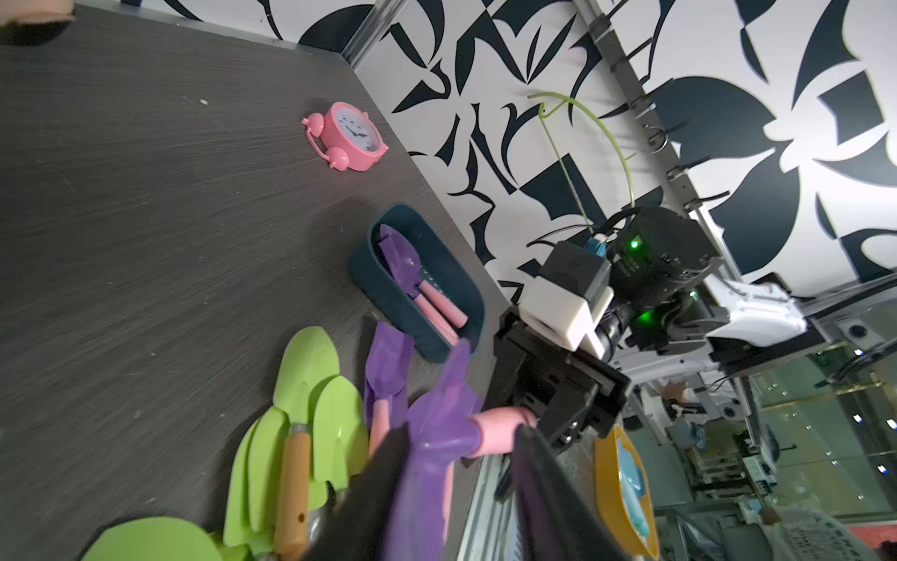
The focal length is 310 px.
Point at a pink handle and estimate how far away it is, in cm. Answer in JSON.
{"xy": [456, 316], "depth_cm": 53.9}
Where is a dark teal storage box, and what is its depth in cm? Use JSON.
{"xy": [369, 271], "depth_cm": 41.7}
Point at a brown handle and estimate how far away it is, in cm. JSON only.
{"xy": [291, 532], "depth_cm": 23.6}
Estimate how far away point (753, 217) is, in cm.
62.5
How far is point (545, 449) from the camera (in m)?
0.080
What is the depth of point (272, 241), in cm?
37.6
